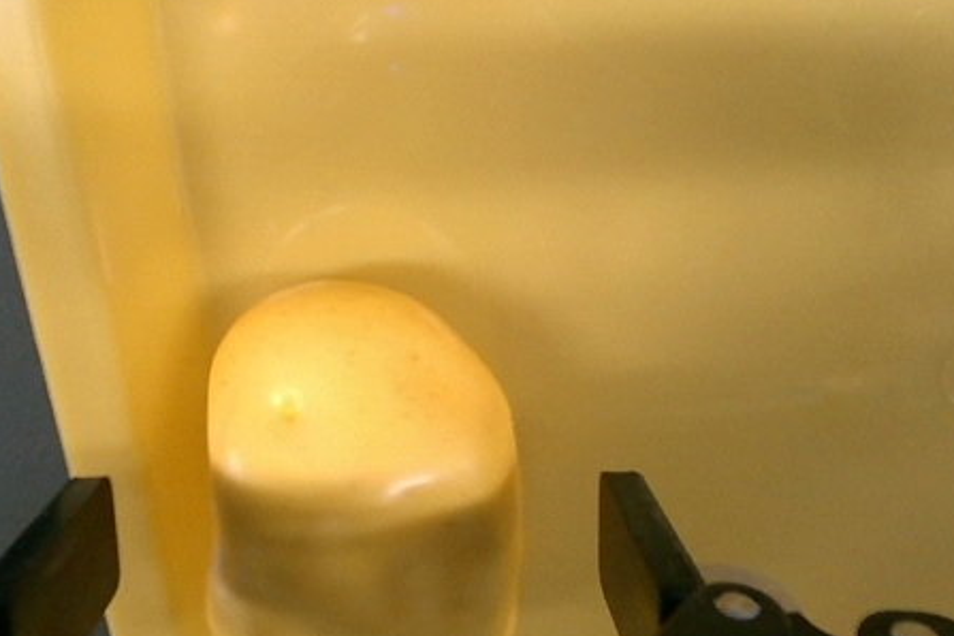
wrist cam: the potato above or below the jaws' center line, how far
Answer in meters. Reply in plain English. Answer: Estimate: 0.011 metres up.
